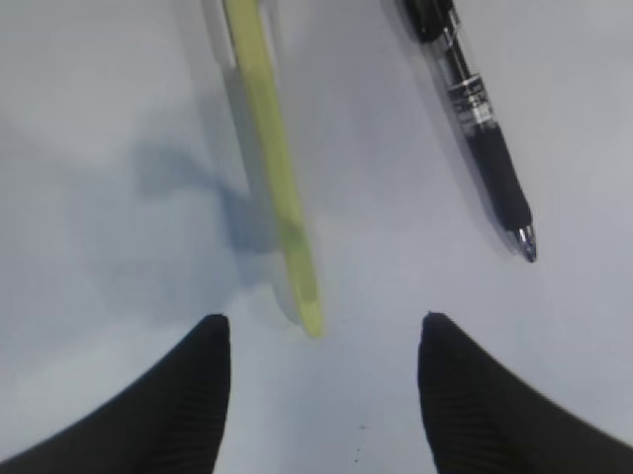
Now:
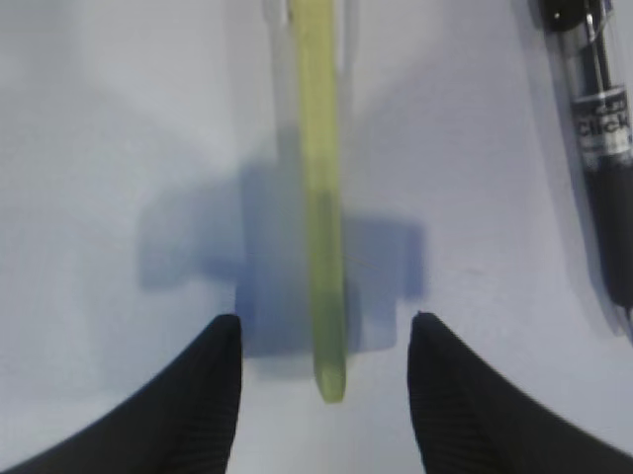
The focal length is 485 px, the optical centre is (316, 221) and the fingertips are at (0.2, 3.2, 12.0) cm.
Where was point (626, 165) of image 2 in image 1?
[492, 128]
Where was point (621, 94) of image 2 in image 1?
[477, 80]
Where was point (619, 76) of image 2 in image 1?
[474, 67]
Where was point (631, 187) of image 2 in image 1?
[499, 143]
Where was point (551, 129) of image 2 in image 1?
[436, 112]
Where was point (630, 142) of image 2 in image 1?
[491, 112]
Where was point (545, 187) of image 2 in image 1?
[441, 153]
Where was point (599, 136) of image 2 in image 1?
[469, 111]
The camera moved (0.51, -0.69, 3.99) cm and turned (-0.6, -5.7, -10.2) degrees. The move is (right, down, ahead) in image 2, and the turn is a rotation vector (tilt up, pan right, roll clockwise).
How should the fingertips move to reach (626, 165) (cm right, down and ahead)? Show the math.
Match in image 1: (492, 128)
Lens distortion: small
Corrected for the turn = (492, 128) rotated by (0.6, 5.7, 10.2) degrees = (564, 157)
Shift in x = 564 − 626 = -62 px
Pixels from centre = 564 − 316 = 248 px
Depth = (focal length × move right − pixels from centre × move ahead) / shift = (485 × 0.51 − 248 × 3.99) / (-62) = (247.35 − 989.52) / (-62) = -742.17 / (-62) = 12.0 cm
Right of the camera = (x − centre x) × depth / focal length = (626 − 316) × 12.0 / 485 = 7.7 cm
Down from the camera = (y − centre y) × depth / focal length = (165 − 221) × 12.0 / 485 = -1.4 cm
Offset = (right, down, depth) − fingertips = (7.7, -1.4, 12.0) − (0.2, 3.2, 12.0) = (7.5, -4.6, 0.0) cm
Between the fingers? no
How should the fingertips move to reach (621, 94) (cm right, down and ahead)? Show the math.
Match in image 1: (477, 80)
Lens distortion: small
Corrected for the turn = (477, 80) rotated by (0.6, 5.7, 10.2) degrees = (557, 105)
Shift in x = 557 − 621 = -64 px
Pixels from centre = 557 − 316 = 241 px
Depth = (focal length × move right − pixels from centre × move ahead) / shift = (485 × 0.51 − 241 × 3.99) / (-64) = (247.35 − 961.59) / (-64) = -714.24 / (-64) = 11.2 cm
Right of the camera = (x − centre x) × depth / focal length = (621 − 316) × 11.2 / 485 = 7.0 cm
Down from the camera = (y − centre y) × depth / focal length = (94 − 221) × 11.2 / 485 = -2.9 cm
Offset = (right, down, depth) − fingertips = (7.0, -2.9, 11.2) − (0.2, 3.2, 12.0) = (6.8, -6.1, -0.8) cm
Between the fingers? no
